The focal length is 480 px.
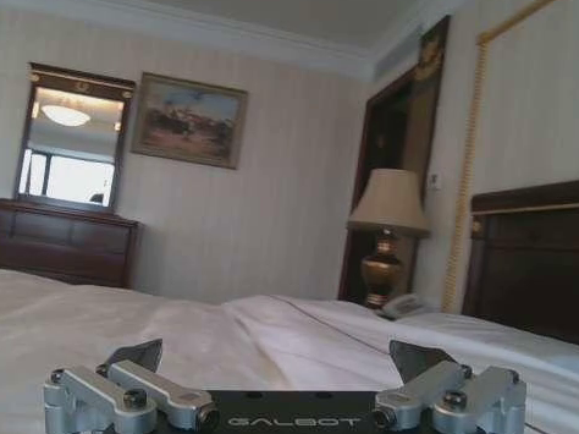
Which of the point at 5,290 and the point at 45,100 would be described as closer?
the point at 5,290

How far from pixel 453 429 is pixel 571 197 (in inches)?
69.23

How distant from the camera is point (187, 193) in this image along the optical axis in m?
3.612

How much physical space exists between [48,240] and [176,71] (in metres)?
1.584

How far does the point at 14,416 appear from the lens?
1.599 ft

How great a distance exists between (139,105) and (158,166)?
1.554 ft

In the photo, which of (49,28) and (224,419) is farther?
(49,28)

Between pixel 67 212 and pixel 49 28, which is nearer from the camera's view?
pixel 67 212

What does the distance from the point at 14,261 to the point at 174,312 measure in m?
2.225

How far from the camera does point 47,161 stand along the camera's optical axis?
11.064ft

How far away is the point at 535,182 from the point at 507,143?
0.280 meters

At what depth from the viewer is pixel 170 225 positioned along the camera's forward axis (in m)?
3.573

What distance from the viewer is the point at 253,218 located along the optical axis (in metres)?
3.716

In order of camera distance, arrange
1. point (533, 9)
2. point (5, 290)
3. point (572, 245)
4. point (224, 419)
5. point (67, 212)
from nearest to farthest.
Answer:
point (224, 419)
point (5, 290)
point (572, 245)
point (533, 9)
point (67, 212)

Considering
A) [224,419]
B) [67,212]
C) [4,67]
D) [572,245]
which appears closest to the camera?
[224,419]

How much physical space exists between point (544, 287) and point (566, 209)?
27.6 cm

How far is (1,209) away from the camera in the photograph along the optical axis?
2.867 meters

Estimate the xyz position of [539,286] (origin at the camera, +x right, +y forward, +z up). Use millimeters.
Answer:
(874, 1727, -246)

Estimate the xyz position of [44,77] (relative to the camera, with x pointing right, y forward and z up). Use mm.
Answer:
(-1757, 3341, 1002)

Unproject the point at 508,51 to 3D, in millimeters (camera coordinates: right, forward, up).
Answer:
(962, 2205, 726)

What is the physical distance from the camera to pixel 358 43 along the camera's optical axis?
3.829 metres

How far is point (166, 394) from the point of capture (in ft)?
0.414

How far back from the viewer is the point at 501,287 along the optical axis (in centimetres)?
191.5
